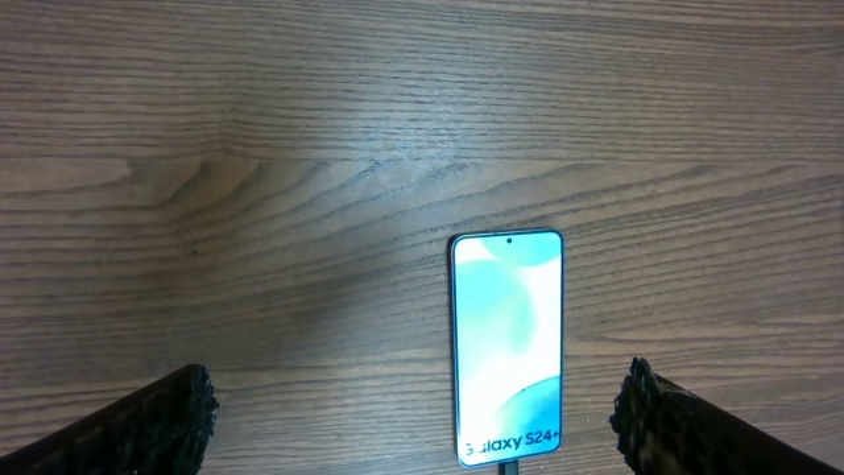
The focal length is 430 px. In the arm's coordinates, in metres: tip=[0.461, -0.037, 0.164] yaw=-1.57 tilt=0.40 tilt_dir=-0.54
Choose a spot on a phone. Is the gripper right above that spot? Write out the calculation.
Phone: at (505, 263)
Where the gripper would land: (360, 262)
Error right in the picture: about 0.090 m
Error up in the picture: about -0.001 m
Picture right, in the arm's axes = (cos(yaw), sin(yaw)) = (cos(-1.57), sin(-1.57)) = (0.001, -1.000)
Picture up, in the arm's axes = (-sin(yaw), cos(yaw)) = (1.000, 0.001)
Move = error right * picture right + error up * picture up = 0.090 * (0.001, -1.000) + (-0.001) * (1.000, 0.001) = (-0.001, -0.090) m
Goal = tip + move = (0.461, -0.037) + (-0.001, -0.090) = (0.460, -0.127) m
Distance to move = sqrt((-0.001)^2 + (-0.090)^2) = 0.090 m
Lined up (within 0.02 m)? 0.090 >= 0.02, so no
